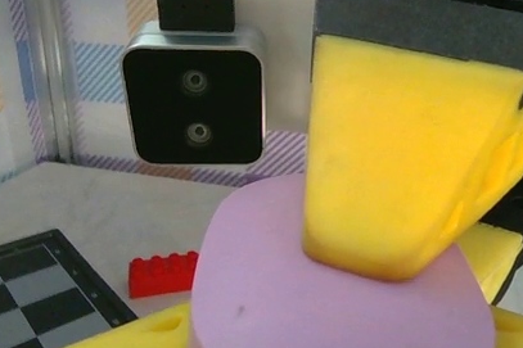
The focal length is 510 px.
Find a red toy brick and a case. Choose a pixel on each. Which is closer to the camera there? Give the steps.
Red toy brick: at (165, 272), depth ≈ 45.2 cm
Case: at (338, 324), depth ≈ 6.3 cm
Depths: 6.3 < 45.2
Closer: case
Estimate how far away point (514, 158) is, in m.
0.083
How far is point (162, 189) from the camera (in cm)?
65.4
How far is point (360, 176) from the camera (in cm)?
7.2
